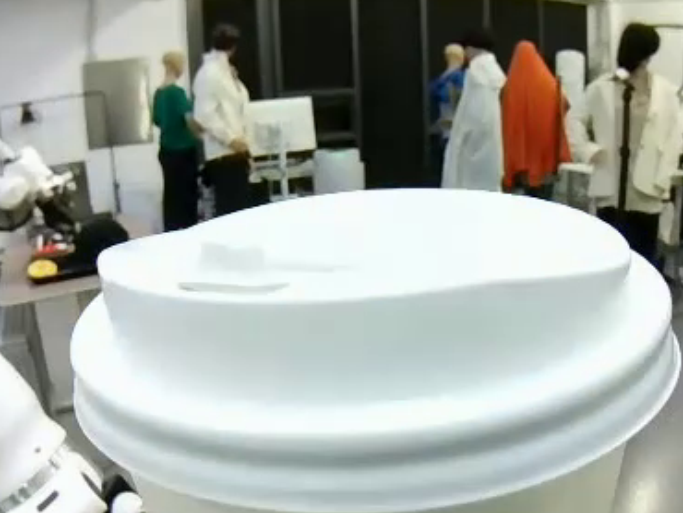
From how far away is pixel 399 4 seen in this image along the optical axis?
21.616ft

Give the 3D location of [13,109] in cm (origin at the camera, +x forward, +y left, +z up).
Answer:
(554.0, 296.1, 138.5)

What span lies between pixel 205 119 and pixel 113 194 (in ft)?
7.850

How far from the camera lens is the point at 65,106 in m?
5.760

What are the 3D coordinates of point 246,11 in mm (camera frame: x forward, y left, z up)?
(6084, 903, 2331)

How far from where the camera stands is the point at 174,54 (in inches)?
184.00

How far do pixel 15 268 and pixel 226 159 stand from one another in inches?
85.70

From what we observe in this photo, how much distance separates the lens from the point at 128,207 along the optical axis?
6.182 metres

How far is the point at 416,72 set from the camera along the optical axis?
6.831 metres

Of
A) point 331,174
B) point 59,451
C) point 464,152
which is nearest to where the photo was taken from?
point 59,451

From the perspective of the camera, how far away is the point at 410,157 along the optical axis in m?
7.014

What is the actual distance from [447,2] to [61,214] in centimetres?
569.3

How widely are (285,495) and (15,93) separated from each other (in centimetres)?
639.4

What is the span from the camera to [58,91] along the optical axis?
569.7cm

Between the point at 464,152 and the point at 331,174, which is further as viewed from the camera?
the point at 331,174

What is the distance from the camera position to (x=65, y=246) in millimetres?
2178

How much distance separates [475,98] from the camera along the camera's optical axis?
3.623 metres

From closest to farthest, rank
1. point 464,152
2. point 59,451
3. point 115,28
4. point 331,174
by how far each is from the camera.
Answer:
point 59,451 < point 464,152 < point 331,174 < point 115,28

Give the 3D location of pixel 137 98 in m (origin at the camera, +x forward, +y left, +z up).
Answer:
(6.053, 1.913, 1.510)

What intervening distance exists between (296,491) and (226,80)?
14.128ft

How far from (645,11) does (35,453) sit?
794.4 cm

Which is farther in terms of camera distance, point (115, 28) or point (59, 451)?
point (115, 28)
